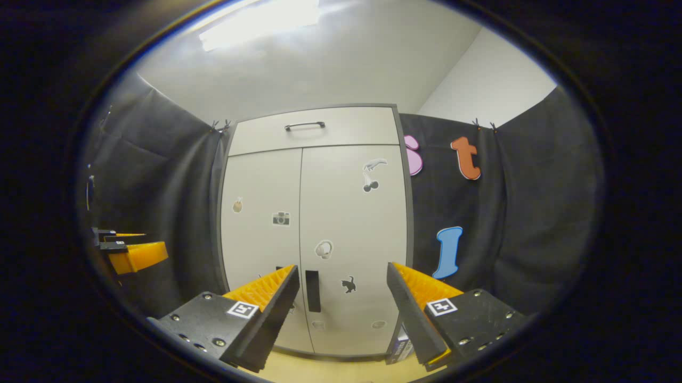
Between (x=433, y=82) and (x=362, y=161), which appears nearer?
(x=362, y=161)

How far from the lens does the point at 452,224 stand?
0.678 m

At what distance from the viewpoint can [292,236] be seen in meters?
0.389

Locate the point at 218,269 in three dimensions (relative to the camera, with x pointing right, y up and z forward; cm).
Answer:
(-59.0, -40.7, 59.7)

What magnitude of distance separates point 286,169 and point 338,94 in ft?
7.465

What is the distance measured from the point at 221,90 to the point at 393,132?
97.11 inches

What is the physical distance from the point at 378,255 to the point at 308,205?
0.692 ft

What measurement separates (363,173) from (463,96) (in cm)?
200.9

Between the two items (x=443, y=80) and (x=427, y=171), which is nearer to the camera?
(x=427, y=171)

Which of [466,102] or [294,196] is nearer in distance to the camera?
[294,196]

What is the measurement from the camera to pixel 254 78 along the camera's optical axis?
4.809ft

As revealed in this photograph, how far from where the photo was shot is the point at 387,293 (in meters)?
0.349

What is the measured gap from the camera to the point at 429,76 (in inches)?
63.95

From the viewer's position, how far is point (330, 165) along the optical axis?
0.419 m

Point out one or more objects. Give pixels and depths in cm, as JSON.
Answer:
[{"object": "shoe cabinet", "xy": [314, 229], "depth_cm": 38.9}]

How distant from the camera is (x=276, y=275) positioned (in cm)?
11.9

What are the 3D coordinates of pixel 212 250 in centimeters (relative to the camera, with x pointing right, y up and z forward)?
(-60.7, -29.9, 60.5)

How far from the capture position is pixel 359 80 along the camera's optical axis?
180.3cm
